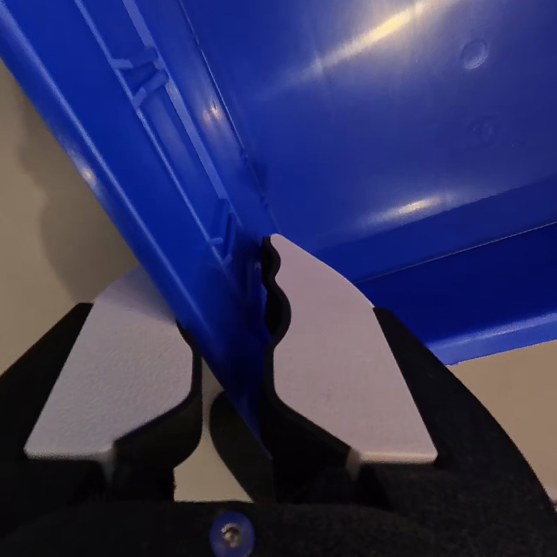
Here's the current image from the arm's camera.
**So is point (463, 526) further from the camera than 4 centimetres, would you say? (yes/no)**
Yes

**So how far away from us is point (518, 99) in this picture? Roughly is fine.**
16 centimetres

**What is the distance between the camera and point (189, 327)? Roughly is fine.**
9 centimetres

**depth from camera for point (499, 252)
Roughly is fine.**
19 centimetres

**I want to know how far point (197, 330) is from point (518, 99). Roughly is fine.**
16 centimetres

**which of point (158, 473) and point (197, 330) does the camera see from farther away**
Point (197, 330)

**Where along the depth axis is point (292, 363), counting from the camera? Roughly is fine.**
8 centimetres

